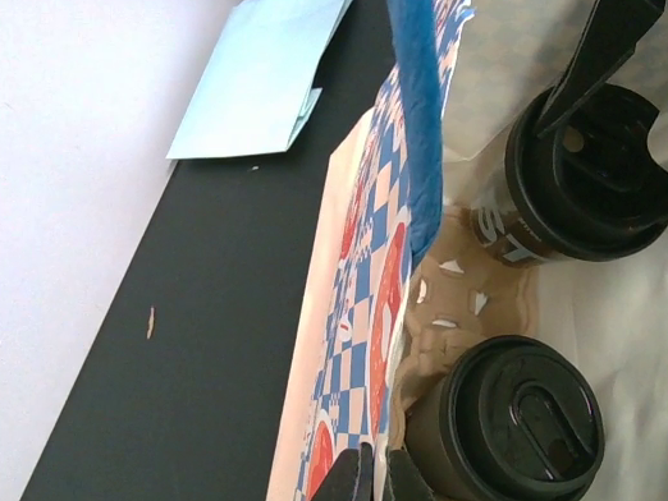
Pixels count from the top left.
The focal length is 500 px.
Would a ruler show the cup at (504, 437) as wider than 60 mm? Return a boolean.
True
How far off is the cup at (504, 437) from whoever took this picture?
23.1 cm from the camera.
